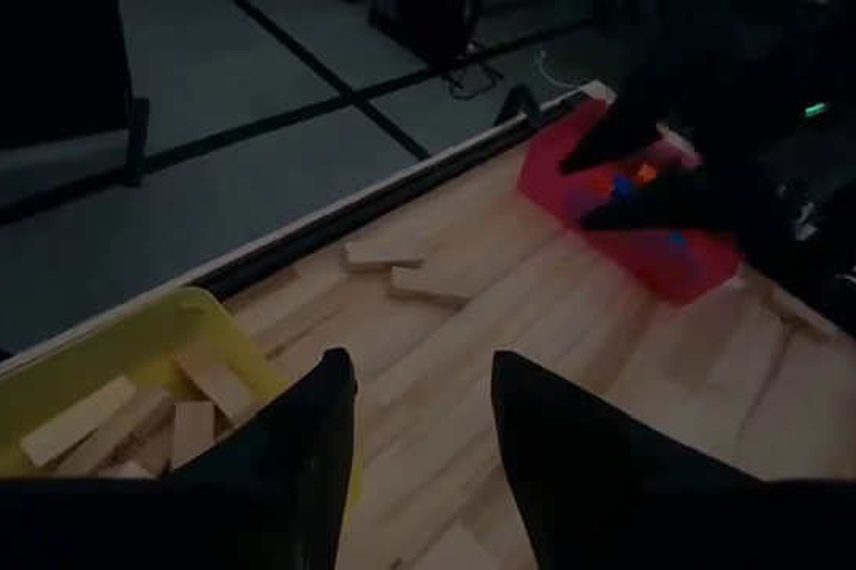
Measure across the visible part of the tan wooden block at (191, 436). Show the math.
Physical size ≈ 2.5 cm
Opposite edges: (173, 436), (213, 436)
Size in the image = 213 - 173 = 40 px
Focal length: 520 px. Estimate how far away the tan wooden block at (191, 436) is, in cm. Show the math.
Distance = focal length * physical size / size in the image = 520 * 2.5 / 40 = 32.5 cm
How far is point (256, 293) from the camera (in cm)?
44.6
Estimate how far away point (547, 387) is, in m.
0.087
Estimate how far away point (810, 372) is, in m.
0.553
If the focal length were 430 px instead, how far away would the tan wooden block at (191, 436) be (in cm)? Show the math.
Distance = focal length * physical size / size in the image = 430 * 2.5 / 40 = 26.9 cm
